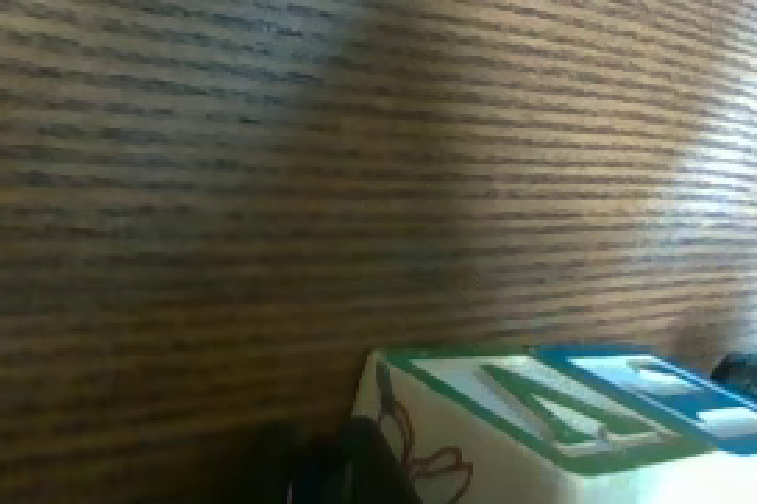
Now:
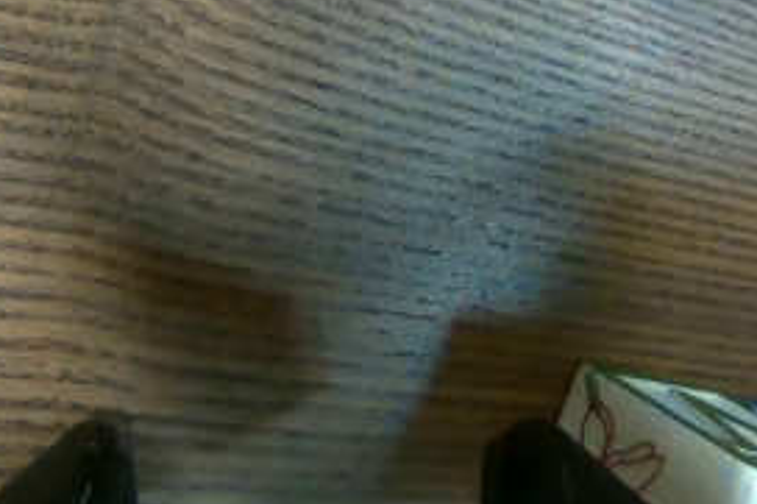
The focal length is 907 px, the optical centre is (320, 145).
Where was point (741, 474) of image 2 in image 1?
[565, 484]
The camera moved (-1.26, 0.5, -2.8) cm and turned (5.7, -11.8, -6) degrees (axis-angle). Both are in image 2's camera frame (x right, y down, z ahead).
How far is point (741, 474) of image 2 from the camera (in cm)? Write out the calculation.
In image 1: (565, 484)
Lens distortion: small
Without the rotation = (565, 484) rotated by (-5.7, 11.8, 6) degrees = (750, 662)
Shift in y = 662 - 474 = 188 px
Pixels from centre = 662 - 145 = 517 px
Depth = (focal length · move down - pixels from centre · move ahead) / shift = (907 · 0.5 - 517 · (-2.8)) / 188 = (453.5 - (-1447.6)) / 188 = 1901.1 / 188 = 10.1 cm
